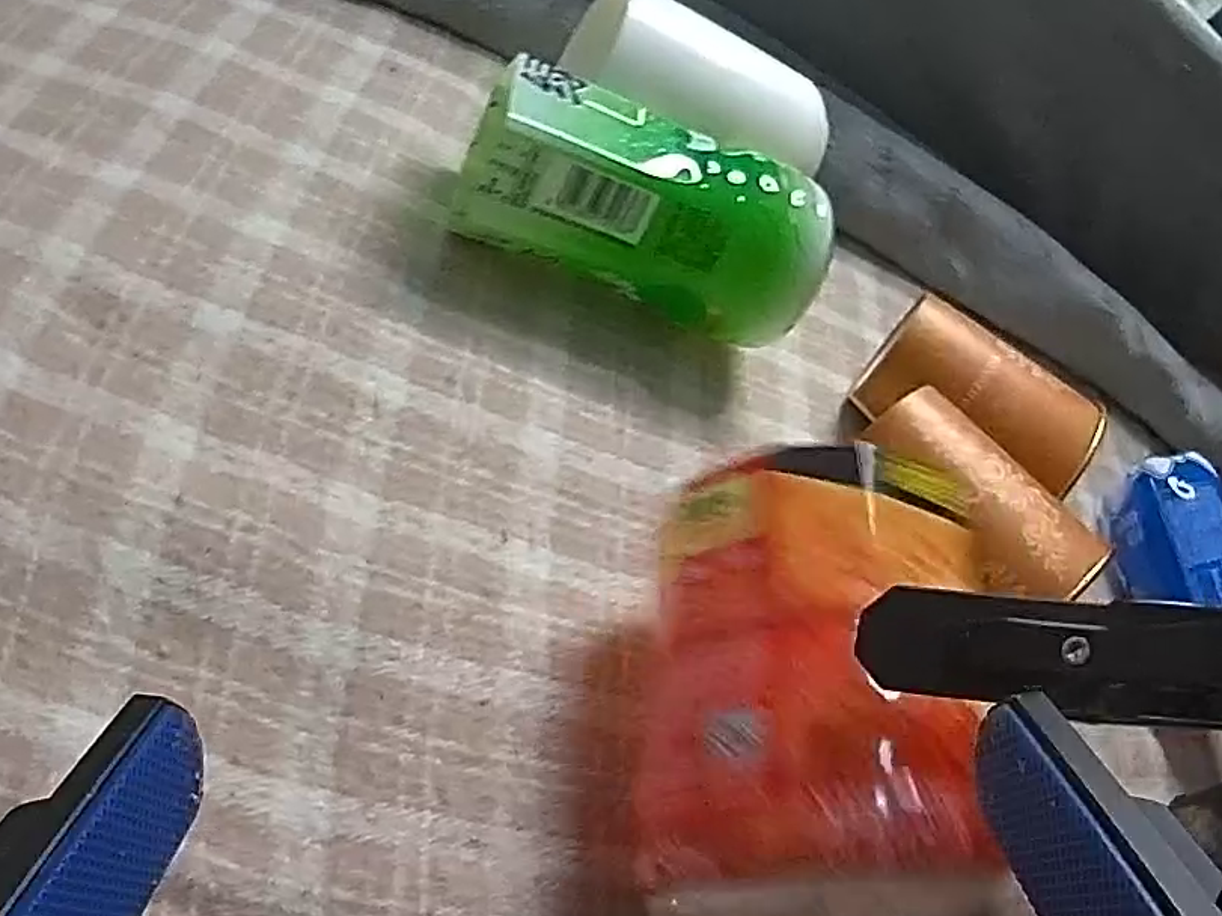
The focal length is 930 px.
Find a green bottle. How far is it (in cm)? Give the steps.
Pixel: (720, 237)
Edge pixels: (616, 286), (681, 126)
Size in pixels = sqrt((681 - 616)^2 + (286 - 126)^2) = 173 px
Physical size: about 5.6 cm
Distance from the camera = focal length * physical size / size in pixels = 930 * 5.6 / 173 = 30.1 cm
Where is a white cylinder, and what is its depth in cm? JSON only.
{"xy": [636, 39], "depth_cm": 30.1}
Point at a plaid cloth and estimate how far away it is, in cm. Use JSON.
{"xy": [17, 339], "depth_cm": 19.9}
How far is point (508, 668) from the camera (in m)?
0.221
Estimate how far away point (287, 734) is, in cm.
18.4
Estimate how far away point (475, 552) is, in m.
0.236
